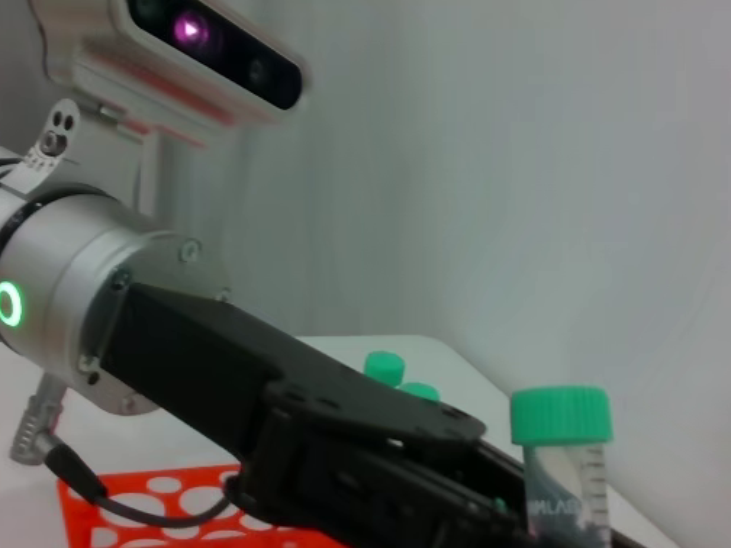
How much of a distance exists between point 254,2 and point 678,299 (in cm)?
87.6

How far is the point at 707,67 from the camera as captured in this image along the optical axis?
1.711ft

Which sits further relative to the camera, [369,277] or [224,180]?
[224,180]

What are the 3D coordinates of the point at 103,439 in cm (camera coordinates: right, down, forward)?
(-15.2, 9.6, 50.9)

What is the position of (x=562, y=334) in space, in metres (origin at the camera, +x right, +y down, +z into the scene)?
(0.140, 0.043, 0.628)

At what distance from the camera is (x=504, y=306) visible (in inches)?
27.19

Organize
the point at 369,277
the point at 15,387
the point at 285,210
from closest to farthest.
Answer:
the point at 15,387 → the point at 369,277 → the point at 285,210

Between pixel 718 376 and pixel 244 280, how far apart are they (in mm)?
827

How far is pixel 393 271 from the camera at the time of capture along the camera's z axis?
33.61 inches

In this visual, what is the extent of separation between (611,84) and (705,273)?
5.95 inches

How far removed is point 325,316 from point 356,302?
0.256 ft

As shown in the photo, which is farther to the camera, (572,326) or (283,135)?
(283,135)

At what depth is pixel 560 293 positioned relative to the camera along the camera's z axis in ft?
2.065

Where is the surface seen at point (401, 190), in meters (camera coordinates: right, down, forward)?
(0.034, -0.080, 0.846)

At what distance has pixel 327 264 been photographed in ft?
3.260

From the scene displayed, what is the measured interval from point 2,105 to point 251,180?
0.630 m

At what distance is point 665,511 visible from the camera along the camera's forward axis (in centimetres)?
53.7

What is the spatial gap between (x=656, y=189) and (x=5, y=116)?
4.430 ft

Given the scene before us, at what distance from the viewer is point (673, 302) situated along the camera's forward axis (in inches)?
21.12

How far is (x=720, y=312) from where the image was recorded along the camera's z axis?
19.92 inches

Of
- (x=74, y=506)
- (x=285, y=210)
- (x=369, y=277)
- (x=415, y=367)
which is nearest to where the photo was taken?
(x=74, y=506)

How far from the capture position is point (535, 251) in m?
0.657

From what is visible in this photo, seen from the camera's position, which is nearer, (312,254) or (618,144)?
(618,144)
